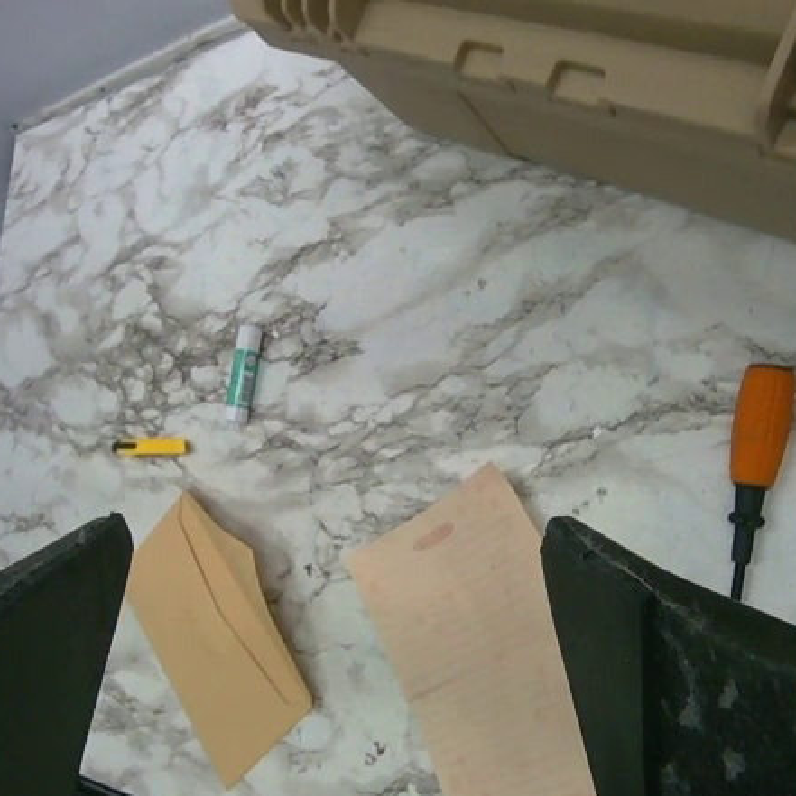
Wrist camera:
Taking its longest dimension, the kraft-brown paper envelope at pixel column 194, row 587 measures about twenty-two centimetres.
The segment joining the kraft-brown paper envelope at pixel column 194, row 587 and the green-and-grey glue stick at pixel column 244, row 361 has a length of twenty centimetres.
